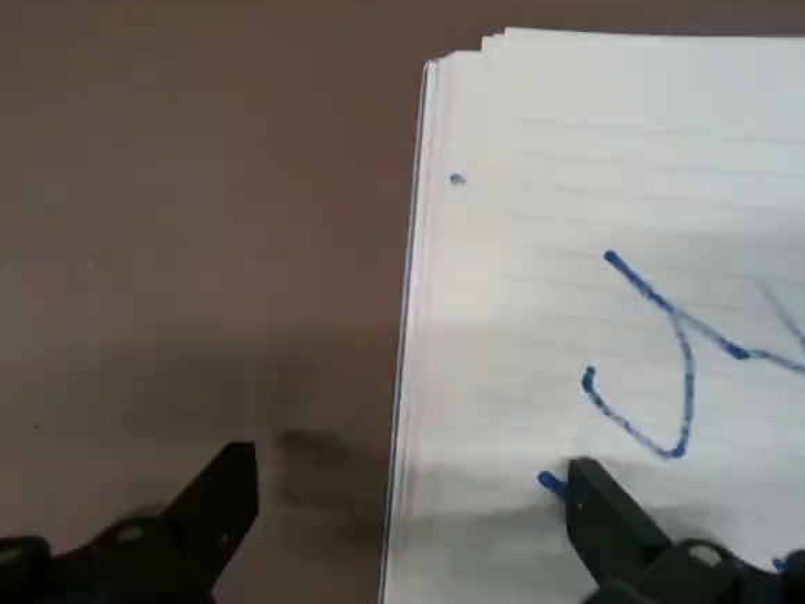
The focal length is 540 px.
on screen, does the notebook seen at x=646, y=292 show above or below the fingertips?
above
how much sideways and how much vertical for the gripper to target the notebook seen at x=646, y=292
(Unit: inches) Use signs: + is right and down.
2.3, -1.9
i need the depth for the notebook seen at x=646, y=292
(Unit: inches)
5.3
